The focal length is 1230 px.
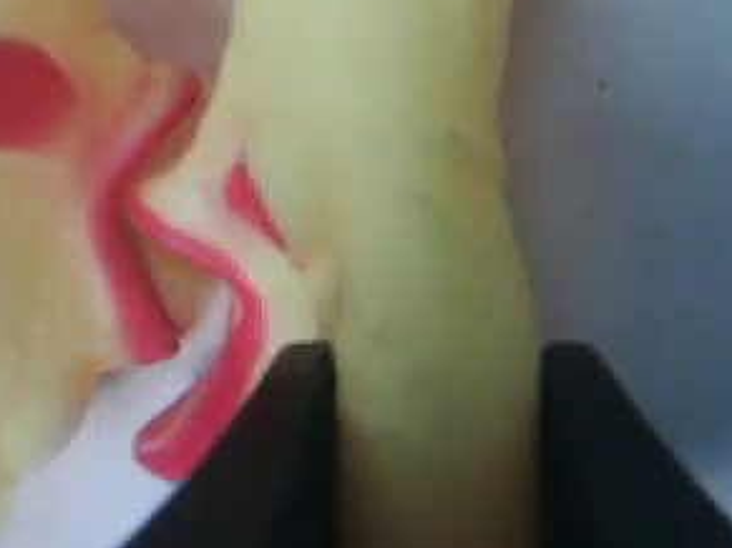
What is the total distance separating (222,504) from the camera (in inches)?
3.55

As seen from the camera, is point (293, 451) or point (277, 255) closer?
point (293, 451)

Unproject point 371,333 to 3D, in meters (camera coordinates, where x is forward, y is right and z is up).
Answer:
(0.108, 0.000, -0.005)

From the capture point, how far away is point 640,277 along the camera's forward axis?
0.430ft

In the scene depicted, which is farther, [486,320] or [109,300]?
[109,300]

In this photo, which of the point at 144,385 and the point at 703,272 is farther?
the point at 144,385

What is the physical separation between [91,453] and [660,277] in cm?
7.2

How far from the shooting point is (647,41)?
0.424 feet

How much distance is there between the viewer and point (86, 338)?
0.14m

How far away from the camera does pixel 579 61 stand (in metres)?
0.13

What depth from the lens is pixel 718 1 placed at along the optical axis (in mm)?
126

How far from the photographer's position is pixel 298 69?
4.45 inches

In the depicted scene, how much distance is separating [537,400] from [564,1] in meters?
0.05

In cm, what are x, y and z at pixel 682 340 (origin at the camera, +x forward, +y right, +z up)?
(13.0, 3.3, -0.7)

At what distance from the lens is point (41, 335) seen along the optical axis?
13.1cm

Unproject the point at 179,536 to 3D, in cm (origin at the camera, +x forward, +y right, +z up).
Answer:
(8.7, -1.2, -1.7)

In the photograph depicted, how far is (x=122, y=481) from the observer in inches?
6.12

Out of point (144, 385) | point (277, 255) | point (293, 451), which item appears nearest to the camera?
point (293, 451)

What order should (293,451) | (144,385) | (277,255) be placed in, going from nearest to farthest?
(293,451) → (277,255) → (144,385)

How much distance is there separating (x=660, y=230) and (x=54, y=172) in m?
0.06

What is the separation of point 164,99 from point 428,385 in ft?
0.15

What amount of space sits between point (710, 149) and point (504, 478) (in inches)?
1.92
